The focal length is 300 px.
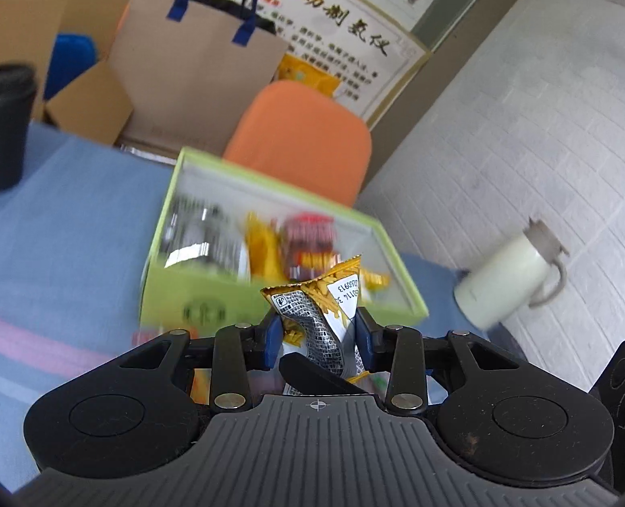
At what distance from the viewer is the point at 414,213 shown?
961mm

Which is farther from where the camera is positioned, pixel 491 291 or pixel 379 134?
pixel 379 134

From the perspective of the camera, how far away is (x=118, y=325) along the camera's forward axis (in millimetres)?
210

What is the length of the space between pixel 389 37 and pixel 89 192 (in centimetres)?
96.8

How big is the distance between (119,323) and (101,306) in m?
0.022

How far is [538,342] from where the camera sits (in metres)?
0.517

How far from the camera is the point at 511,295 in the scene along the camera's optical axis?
51.7 cm

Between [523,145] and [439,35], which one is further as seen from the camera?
[439,35]

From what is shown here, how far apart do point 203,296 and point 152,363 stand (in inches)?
5.13

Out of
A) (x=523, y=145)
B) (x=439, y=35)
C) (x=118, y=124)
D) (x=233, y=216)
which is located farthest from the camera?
(x=439, y=35)

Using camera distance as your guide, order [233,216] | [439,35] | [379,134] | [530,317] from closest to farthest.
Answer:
[233,216]
[530,317]
[439,35]
[379,134]

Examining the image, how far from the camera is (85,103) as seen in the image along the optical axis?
0.377 metres

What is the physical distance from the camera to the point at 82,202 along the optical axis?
0.258 metres

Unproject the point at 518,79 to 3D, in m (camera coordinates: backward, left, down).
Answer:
(-0.656, -0.643, -0.543)

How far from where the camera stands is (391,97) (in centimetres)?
97.4

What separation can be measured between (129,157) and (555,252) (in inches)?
30.12

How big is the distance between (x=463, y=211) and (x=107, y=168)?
2.799 feet

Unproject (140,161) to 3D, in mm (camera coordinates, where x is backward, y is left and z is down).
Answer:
(-360, 243, -127)

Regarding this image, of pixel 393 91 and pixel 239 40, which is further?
pixel 393 91

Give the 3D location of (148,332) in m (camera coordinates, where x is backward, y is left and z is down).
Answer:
(-0.223, 0.140, 0.068)

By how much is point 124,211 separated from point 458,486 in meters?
0.360

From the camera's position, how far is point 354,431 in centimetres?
5.3

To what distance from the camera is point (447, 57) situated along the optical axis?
848 millimetres
